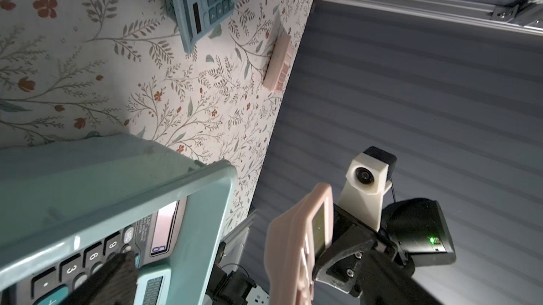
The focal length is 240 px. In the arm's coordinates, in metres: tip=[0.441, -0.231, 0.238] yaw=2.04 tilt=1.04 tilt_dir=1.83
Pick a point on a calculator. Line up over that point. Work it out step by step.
Calculator: at (199, 6)
Where the gripper would land: (3, 106)
Offset right in the picture ≈ 0.201 m
Offset up in the picture ≈ 0.035 m
Picture right, in the arm's axes = (cos(yaw), sin(yaw)) = (cos(2.04), sin(2.04)) = (-0.452, 0.892)
Picture up, in the arm's axes = (-sin(yaw), cos(yaw)) = (-0.892, -0.452)
Move = offset right · picture right + offset up · picture up = 0.201 · (-0.452, 0.892) + 0.035 · (-0.892, -0.452) = (-0.122, 0.163) m
New position = tip + move = (0.441, -0.231) + (-0.122, 0.163) = (0.319, -0.068) m
Distance to move = √((-0.122)² + 0.163²) = 0.204 m
Lined up before moving (within 0.02 m)? 0.204 ≥ 0.02, so no
